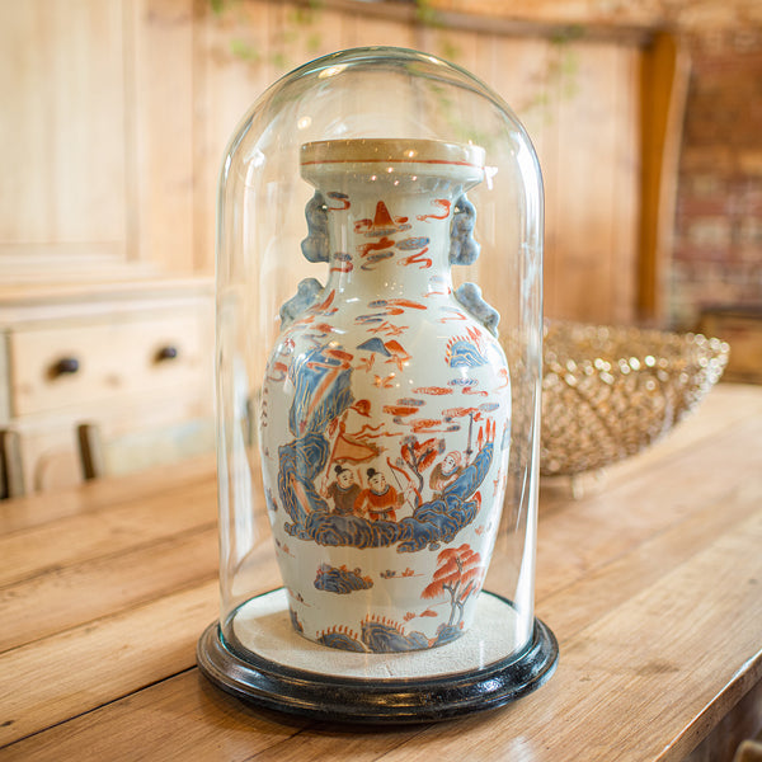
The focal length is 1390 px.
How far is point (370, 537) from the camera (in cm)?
111.0
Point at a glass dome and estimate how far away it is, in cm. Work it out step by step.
Position in the image: (376, 394)
Endpoints: (376, 719), (381, 48)
Size in the image = √((381 - 376)² + (719 - 48)²) = 671 px
True size ≈ 55.4 cm
Distance = focal length · true size / size in the image = 1390 · 55.4 / 671 = 114.8 cm
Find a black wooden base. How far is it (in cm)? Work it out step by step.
Position in the image: (375, 692)
Endpoints: (202, 672), (540, 685)
Size in the image = √((540 - 202)² + (685 - 672)²) = 338 px
True size ≈ 26.4 cm
Distance = focal length · true size / size in the image = 1390 · 26.4 / 338 = 108.6 cm
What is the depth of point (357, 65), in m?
1.245
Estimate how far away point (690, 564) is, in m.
1.441
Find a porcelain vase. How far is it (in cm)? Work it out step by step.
Position in the image: (386, 403)
Endpoints: (379, 650), (394, 140)
Size in the image = √((394 - 379)² + (650 - 140)²) = 510 px
True size ≈ 41.4 cm
Distance = focal length · true size / size in the image = 1390 · 41.4 / 510 = 112.8 cm
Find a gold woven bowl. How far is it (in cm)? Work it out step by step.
Position in the image: (617, 390)
Endpoints: (541, 427), (723, 342)
Size in the image = √((723 - 541)² + (427 - 342)²) = 201 px
True size ≈ 24.2 cm
Distance = focal length · true size / size in the image = 1390 · 24.2 / 201 = 167.4 cm
